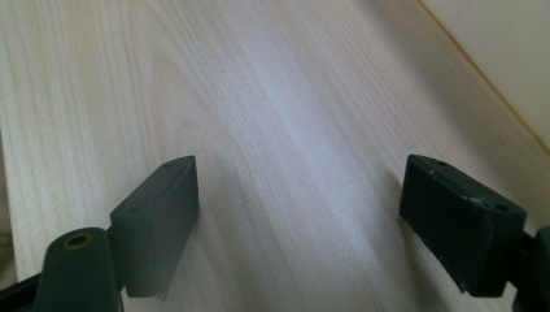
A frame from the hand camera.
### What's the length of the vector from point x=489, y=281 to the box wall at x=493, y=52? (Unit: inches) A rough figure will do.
It comes to 4 in.

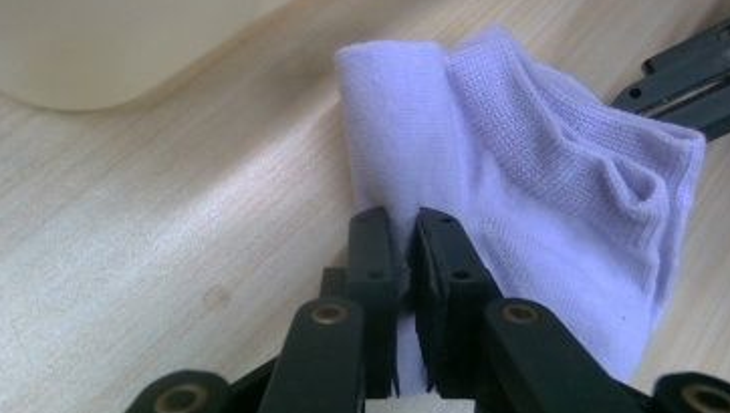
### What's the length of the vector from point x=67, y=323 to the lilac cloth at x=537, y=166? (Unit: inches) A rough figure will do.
It comes to 5 in.

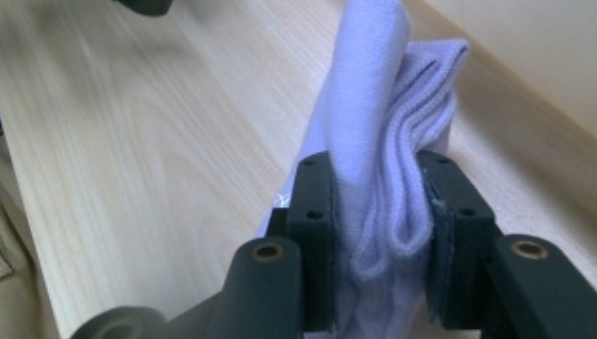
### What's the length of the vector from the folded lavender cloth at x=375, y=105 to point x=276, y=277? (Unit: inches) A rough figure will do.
It comes to 2 in.

